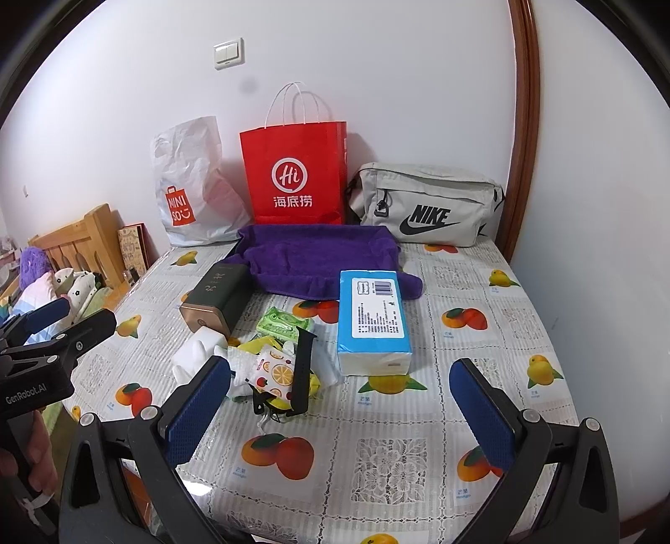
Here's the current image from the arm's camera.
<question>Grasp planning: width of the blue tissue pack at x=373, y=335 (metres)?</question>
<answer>Somewhere near 0.09 m.</answer>
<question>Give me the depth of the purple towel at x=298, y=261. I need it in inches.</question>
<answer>About 21 in.</answer>
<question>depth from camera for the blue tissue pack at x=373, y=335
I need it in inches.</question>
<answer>Depth: 12 in.</answer>
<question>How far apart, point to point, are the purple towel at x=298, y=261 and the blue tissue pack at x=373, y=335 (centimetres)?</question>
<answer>approx 28 cm</answer>
